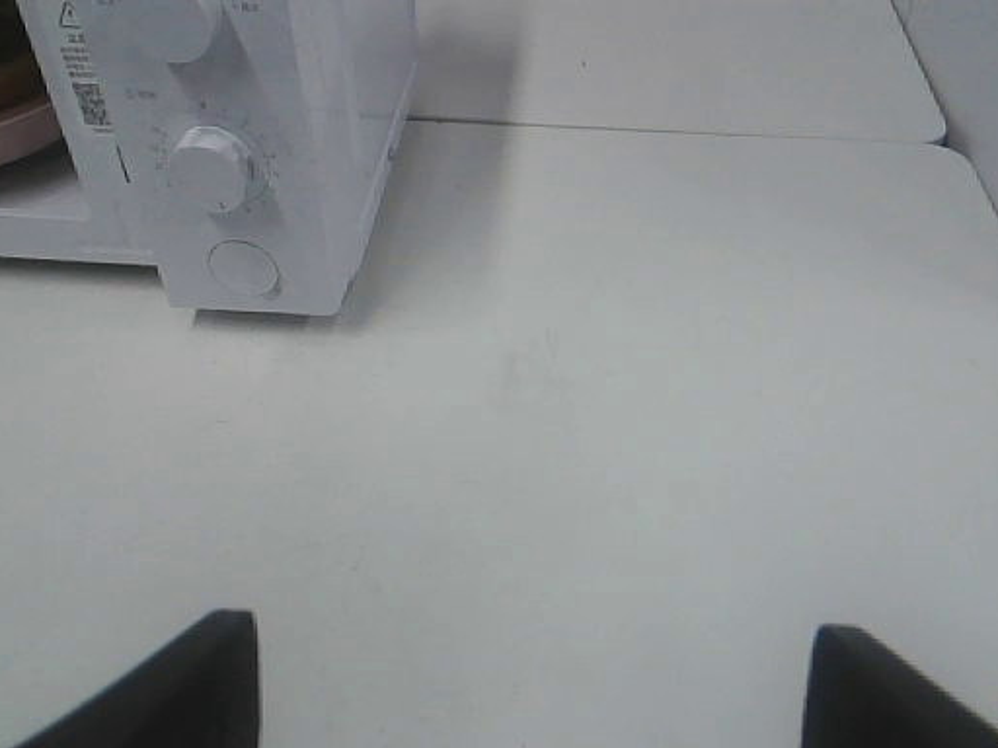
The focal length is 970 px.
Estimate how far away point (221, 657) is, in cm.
10.7
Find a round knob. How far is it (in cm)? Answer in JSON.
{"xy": [213, 170], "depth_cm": 44.9}
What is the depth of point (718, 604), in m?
0.419
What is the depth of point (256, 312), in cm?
52.9
